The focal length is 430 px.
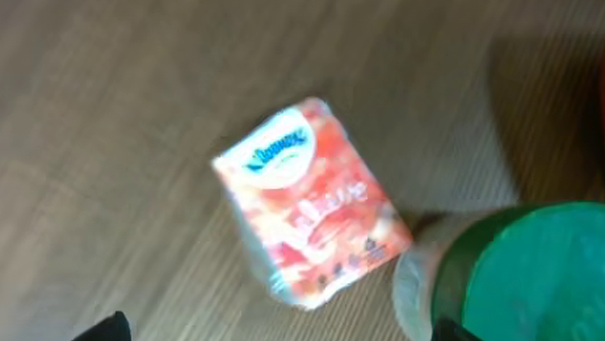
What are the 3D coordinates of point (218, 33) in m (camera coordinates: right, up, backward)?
(-0.043, 0.070, -0.218)

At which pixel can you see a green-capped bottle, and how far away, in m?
(558, 295), 0.113 m

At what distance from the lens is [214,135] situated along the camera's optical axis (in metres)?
0.21

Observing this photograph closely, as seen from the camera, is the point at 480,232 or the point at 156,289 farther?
the point at 156,289

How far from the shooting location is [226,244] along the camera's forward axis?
0.657ft

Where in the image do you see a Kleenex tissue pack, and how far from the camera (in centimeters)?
(314,200), 18.8 centimeters

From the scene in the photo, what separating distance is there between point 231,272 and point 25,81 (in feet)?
0.48

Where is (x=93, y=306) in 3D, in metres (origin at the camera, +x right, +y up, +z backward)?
(-0.100, -0.065, -0.195)

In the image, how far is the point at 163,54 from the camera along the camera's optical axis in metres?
0.22

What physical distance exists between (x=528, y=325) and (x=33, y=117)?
0.754ft

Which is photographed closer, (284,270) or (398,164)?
(284,270)

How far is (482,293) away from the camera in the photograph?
0.11 metres

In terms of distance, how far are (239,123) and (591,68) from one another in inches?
6.86

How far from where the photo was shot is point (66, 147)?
0.21 metres

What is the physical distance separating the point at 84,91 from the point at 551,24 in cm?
23.8

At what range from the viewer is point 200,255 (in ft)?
0.66

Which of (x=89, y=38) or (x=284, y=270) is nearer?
(x=284, y=270)

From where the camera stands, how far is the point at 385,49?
0.22 metres

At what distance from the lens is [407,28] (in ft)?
0.72
